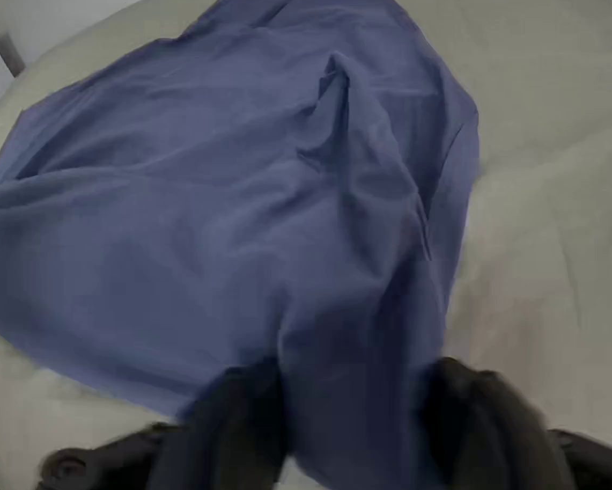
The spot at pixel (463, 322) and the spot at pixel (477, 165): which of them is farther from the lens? the spot at pixel (477, 165)
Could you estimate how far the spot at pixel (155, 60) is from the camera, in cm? 28.5 centimetres
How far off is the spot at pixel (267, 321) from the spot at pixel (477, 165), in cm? 15.4 centimetres
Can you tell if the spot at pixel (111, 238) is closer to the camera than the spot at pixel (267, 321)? nope
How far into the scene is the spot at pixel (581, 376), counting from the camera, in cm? 8.6 centimetres
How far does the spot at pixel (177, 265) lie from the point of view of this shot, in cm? 20.8 centimetres
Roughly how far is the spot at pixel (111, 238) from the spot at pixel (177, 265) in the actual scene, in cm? 7.9 centimetres
